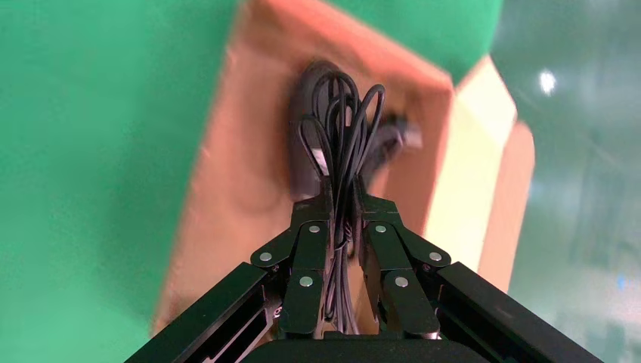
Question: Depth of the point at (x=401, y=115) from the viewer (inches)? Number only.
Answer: 11.5

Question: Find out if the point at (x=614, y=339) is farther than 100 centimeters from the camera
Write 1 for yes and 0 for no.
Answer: 0

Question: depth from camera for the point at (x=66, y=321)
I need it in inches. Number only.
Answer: 7.8

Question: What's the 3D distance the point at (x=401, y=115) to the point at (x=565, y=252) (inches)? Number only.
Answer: 16.2

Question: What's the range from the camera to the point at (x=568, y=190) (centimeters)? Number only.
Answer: 50.2

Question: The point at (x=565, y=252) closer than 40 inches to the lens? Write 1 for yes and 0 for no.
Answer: 1

